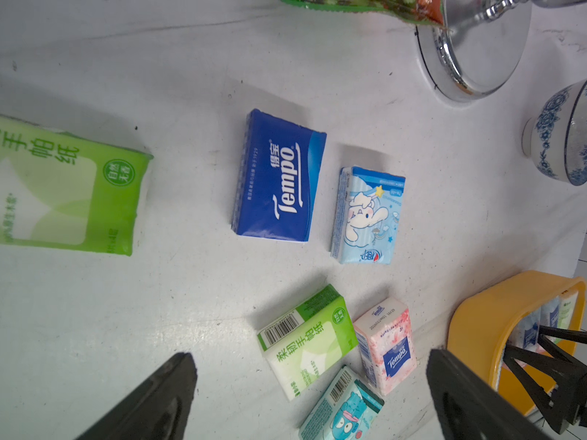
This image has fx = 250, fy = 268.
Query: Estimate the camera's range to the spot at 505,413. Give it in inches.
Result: 2.3in.
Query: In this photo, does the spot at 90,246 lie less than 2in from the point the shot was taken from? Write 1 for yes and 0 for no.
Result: 0
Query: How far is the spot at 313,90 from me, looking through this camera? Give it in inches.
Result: 7.4in.
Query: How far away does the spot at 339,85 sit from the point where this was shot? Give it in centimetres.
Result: 19.5cm.
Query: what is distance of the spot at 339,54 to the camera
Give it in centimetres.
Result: 19.1cm.
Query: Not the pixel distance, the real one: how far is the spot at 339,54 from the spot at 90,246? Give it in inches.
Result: 7.9in.
